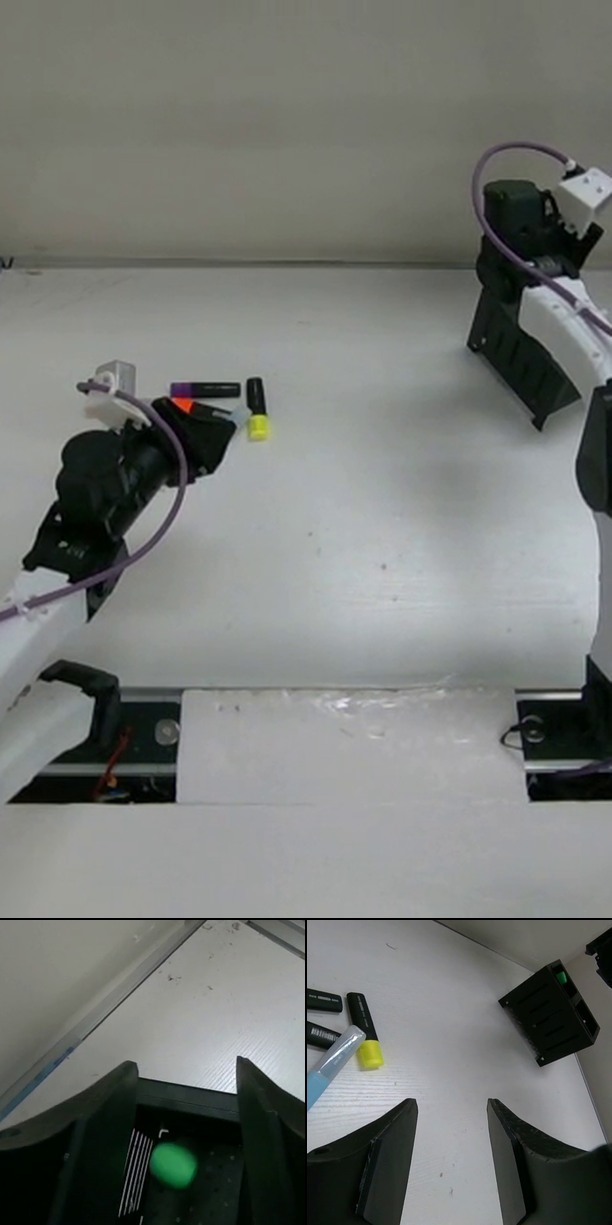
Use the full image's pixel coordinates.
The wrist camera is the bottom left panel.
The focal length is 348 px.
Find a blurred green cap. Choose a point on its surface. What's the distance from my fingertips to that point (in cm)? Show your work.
Where the fingertips would meet: at (186, 1067), depth ≈ 14.9 cm
Blurred green cap: at (173, 1164), depth ≈ 26.9 cm
Ahead = object depth - fingertip depth = 26.9 - 14.9 = 12.0 cm
Right of the fingertips ≈ -1.4 cm
Down from the fingertips ≈ 9.2 cm
Straight-line distance = sqrt(ahead^2 + right^2 + down^2) = sqrt(12.0^2 + (-1.4)^2 + 9.2^2) = 15.2 cm
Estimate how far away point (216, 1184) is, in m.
0.288
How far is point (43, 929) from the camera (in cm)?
27.2
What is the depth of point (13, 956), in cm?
26.4
